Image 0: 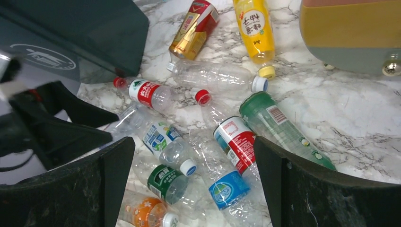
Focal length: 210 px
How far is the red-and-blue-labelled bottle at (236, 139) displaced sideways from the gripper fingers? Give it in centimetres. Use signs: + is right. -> +6.7
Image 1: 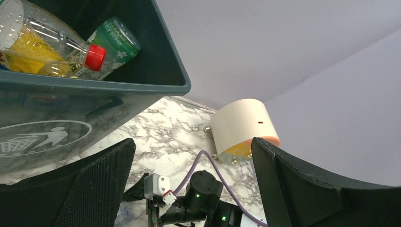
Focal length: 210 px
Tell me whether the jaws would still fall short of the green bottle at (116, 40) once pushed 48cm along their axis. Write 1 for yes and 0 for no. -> 0
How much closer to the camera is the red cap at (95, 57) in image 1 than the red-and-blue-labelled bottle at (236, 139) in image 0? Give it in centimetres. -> 8.2
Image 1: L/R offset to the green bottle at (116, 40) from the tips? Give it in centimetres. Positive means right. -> -11.6
